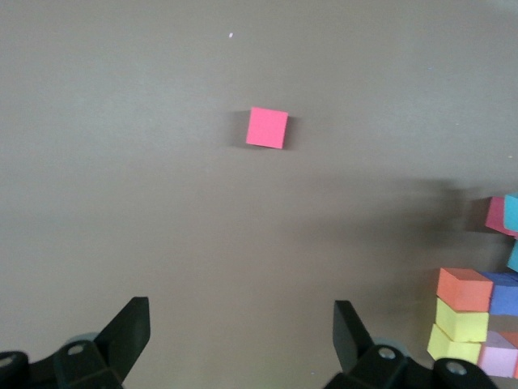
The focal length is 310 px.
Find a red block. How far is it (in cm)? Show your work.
Position in the image: (464, 289)
Edges: (463, 310), (466, 269)
Apparent size = √((466 - 463)² + (310 - 269)²) = 41 px
True size ≈ 8.0 cm
Distance = focal length × true size / apparent size = 310 × 8.0 / 41 = 60.5 cm
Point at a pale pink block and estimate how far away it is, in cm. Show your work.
Position in the image: (267, 126)
Edges: (248, 124), (285, 131)
Apparent size = √((285 - 248)² + (131 - 124)²) = 38 px
True size ≈ 6.1 cm
Distance = focal length × true size / apparent size = 310 × 6.1 / 38 = 49.8 cm
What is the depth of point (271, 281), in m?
0.63
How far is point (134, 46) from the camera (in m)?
0.55
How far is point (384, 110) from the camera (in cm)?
56.8
